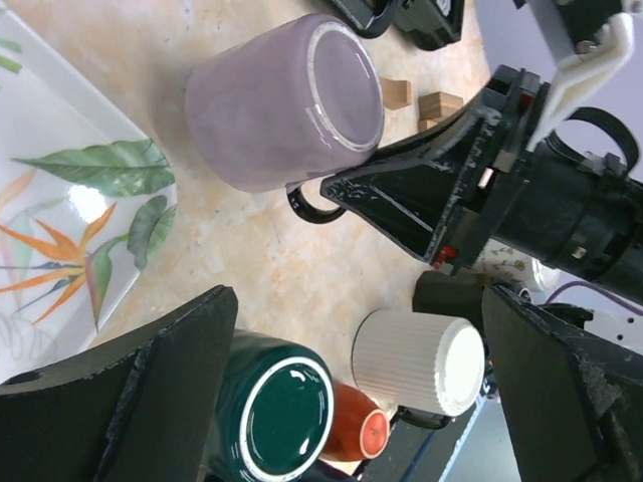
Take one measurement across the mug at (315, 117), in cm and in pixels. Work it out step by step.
Real size ≈ 11.0 cm
Edges: (211, 167), (380, 87)
Size in pixels = √((380 − 211)² + (167 − 87)²) = 187 px
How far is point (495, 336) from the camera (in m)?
0.135
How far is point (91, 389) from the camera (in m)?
0.069
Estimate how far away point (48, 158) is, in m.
0.229
